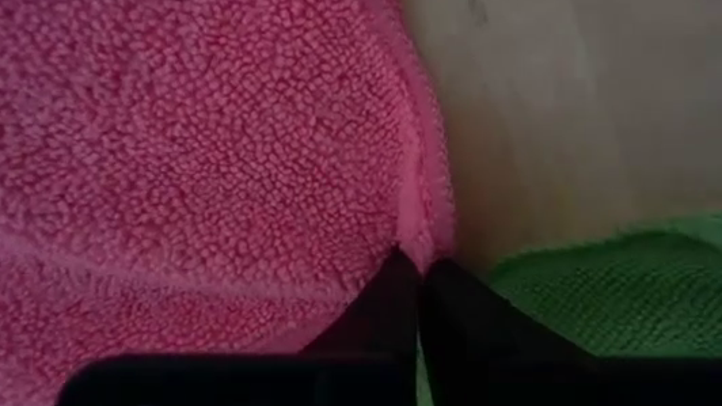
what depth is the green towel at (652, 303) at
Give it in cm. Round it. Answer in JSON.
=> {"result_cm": 9}
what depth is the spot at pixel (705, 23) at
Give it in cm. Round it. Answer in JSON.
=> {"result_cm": 8}
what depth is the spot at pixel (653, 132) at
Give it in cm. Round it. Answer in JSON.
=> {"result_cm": 9}
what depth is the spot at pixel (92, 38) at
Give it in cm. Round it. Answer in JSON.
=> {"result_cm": 10}
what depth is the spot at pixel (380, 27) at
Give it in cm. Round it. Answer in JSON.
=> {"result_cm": 10}
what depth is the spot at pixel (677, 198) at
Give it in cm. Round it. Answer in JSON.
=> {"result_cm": 9}
